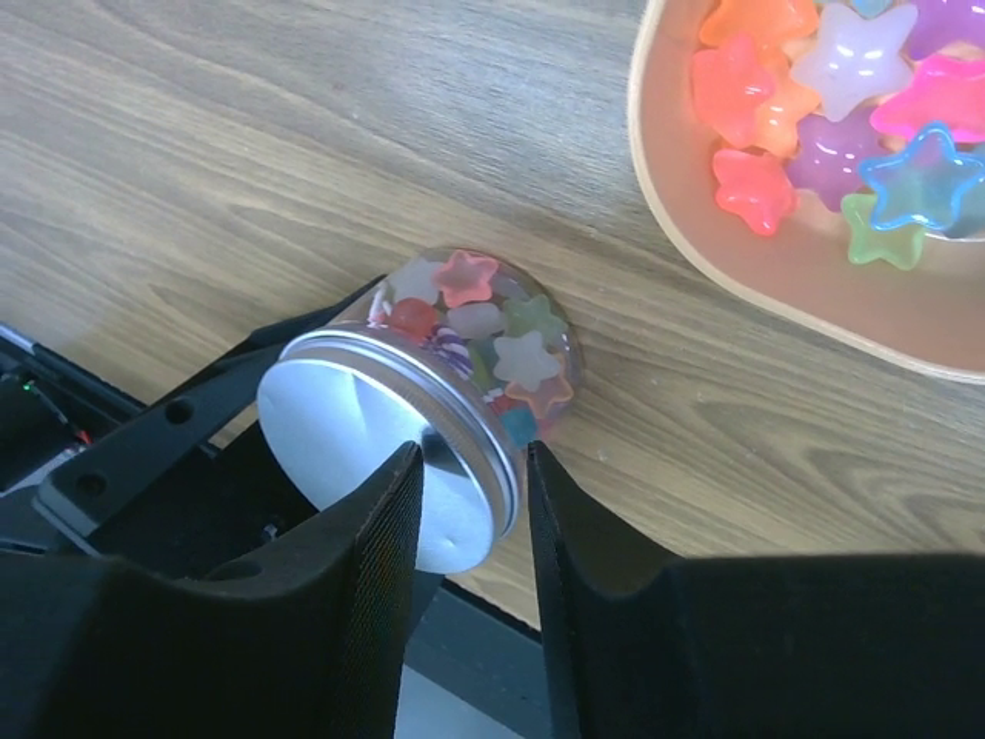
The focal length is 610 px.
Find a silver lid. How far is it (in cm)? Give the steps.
Position in the image: (347, 393)
Edge pixels: (272, 366), (513, 521)
Apparent size = √((513 - 272)² + (521 - 366)²) = 287 px
Actual size ≈ 7.7 cm
Depth = focal length · actual size / apparent size = 610 · 7.7 / 287 = 16.4 cm
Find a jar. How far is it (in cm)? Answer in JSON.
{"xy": [456, 361], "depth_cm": 15.8}
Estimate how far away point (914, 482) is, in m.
0.173
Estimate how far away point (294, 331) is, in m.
0.240
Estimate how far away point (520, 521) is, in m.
0.272
